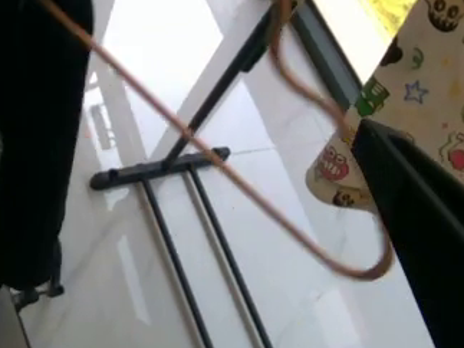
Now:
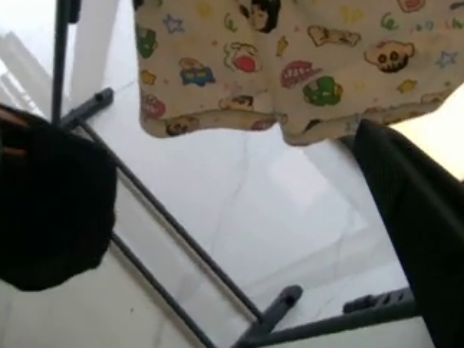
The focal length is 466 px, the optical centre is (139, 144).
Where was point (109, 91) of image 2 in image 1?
[227, 150]
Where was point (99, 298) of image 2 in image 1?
[153, 346]
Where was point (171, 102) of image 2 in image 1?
[357, 170]
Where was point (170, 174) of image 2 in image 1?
[259, 252]
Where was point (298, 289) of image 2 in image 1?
out of view
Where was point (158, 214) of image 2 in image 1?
[236, 287]
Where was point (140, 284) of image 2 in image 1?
out of view
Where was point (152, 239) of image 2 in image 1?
[222, 309]
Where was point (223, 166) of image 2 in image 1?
[314, 265]
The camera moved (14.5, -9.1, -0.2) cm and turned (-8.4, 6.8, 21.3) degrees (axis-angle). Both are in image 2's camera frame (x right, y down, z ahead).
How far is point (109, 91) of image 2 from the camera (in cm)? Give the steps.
In image 1: (227, 150)
Lens distortion: small
With the camera's turn undone = (227, 150) rotated by (8.4, -6.8, -21.3) degrees = (156, 61)
Shift in x = 156 - 109 = 47 px
Pixels from centre = 156 - 139 = 17 px
Depth = (focal length * move right - pixels from centre * move ahead) / shift = (466 * 14.5 - 17 * (-0.2)) / 47 = (6757 - (-3.4)) / 47 = 6760.4 / 47 = 143.8 cm
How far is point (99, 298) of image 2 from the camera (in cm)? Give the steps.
In image 1: (153, 346)
Lens distortion: small
With the camera's turn undone = (153, 346) rotated by (8.4, -6.8, -21.3) degrees = (156, 262)
Shift in x = 156 - 99 = 57 px
Pixels from centre = 156 - 139 = 17 px
Depth = (focal length * move right - pixels from centre * move ahead) / shift = (466 * 14.5 - 17 * (-0.2)) / 57 = (6757 - (-3.4)) / 57 = 6760.4 / 57 = 118.6 cm
